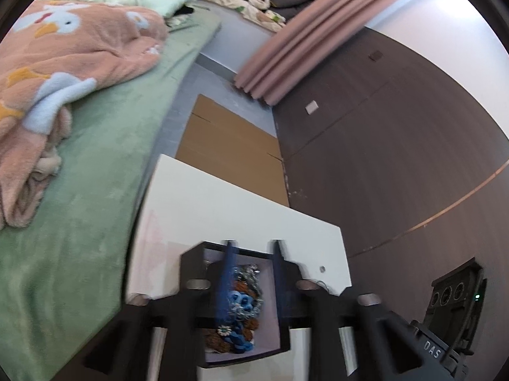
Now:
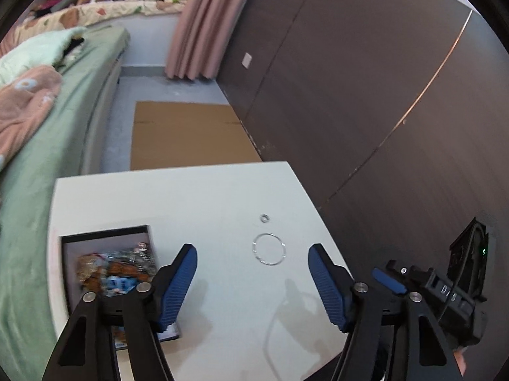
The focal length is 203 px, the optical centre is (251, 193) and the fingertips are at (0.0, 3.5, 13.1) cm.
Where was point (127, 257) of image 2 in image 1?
[242, 274]
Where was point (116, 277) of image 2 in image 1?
[238, 293]
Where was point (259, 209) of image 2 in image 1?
[316, 259]
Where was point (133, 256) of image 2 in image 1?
[247, 275]
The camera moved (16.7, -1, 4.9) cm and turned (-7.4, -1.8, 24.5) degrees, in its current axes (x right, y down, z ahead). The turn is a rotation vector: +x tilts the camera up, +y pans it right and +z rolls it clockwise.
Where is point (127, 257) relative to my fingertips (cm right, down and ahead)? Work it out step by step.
Match in image 1: (242, 274)
Lens distortion: too large to triangulate
Depth ≈ 18.4 cm
Right of the camera ≈ -13.6 cm
Down from the camera ≈ 7.0 cm
Offset = (right, down, depth) - fingertips = (-13.6, 7.0, 18.4) - (0.0, 3.5, 13.1) = (-13.6, 3.5, 5.3) cm
Would closing now pinch that exact spot? no
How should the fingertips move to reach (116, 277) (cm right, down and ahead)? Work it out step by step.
Match in image 1: (238, 293)
Lens distortion: too large to triangulate
Depth ≈ 15.6 cm
Right of the camera ≈ -13.5 cm
Down from the camera ≈ 8.4 cm
Offset = (right, down, depth) - fingertips = (-13.5, 8.4, 15.6) - (0.0, 3.5, 13.1) = (-13.5, 4.9, 2.5) cm
Would closing now pinch that exact spot? no
